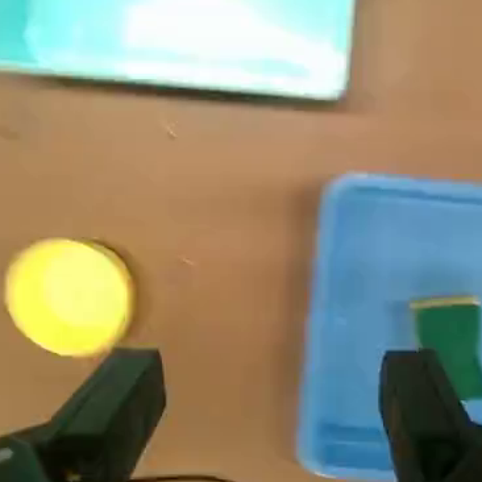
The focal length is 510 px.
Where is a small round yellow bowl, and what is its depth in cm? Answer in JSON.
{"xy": [69, 287], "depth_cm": 53.3}
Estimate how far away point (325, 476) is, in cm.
54.8
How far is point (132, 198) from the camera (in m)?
0.530
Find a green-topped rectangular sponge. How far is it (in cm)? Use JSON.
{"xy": [445, 320], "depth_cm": 52.5}
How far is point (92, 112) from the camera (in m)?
0.516
